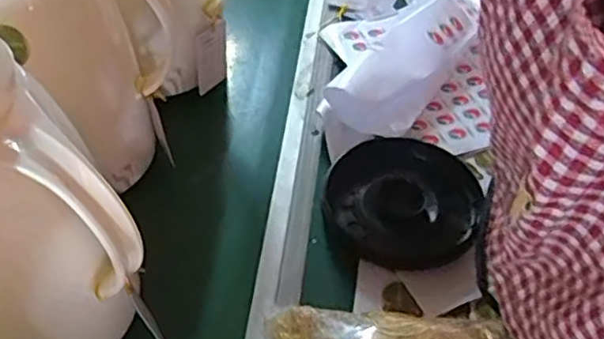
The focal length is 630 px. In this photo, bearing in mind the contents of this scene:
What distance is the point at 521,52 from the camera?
321mm

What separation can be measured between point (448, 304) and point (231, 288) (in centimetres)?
18.4

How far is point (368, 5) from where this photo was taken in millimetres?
823

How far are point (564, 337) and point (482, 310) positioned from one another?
0.749 ft

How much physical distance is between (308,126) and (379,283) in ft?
0.652

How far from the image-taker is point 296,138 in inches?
26.22

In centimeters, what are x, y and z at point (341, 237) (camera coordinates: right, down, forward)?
(3.5, 6.2, 57.9)

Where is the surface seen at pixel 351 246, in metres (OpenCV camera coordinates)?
(0.044, 0.070, 0.574)

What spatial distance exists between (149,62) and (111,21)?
0.059 meters

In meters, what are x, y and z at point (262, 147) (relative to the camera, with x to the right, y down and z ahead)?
(-0.042, -0.023, 0.673)

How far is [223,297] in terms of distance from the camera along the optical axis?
1.765ft

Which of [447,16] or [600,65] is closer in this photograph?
[600,65]

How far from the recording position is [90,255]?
0.406 meters

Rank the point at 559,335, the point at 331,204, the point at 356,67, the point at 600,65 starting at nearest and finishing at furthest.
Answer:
the point at 600,65 < the point at 559,335 < the point at 331,204 < the point at 356,67

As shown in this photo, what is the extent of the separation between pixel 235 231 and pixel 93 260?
20.2 cm

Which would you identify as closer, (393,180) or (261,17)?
(393,180)

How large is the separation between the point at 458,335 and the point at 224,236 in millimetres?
243

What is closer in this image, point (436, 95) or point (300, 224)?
point (300, 224)

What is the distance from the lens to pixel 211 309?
0.530 meters

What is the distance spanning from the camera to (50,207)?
374mm

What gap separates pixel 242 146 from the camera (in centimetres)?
67.6

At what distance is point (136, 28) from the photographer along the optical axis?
617mm

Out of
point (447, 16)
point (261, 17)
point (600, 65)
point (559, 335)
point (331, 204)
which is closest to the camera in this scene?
point (600, 65)
